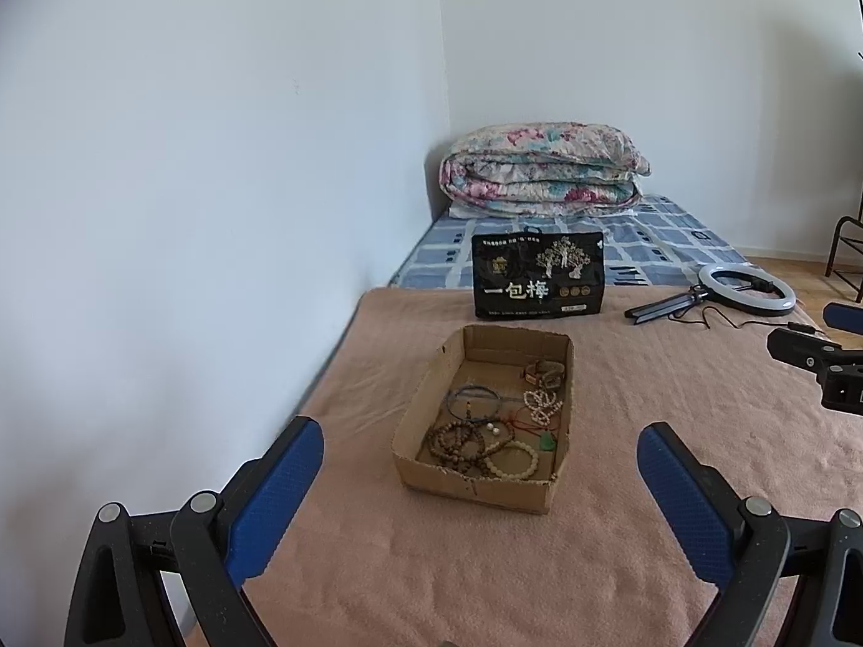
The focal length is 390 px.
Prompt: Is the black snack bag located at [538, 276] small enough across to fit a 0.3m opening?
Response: Yes.

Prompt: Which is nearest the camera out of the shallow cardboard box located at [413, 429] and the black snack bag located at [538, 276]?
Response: The shallow cardboard box.

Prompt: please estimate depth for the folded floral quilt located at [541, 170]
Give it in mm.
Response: About 1234mm.

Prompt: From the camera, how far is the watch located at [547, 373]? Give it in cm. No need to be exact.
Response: About 50cm.

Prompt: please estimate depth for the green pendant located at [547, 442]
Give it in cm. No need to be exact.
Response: About 42cm.

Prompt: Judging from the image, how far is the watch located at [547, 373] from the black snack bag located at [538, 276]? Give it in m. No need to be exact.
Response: About 0.21m.

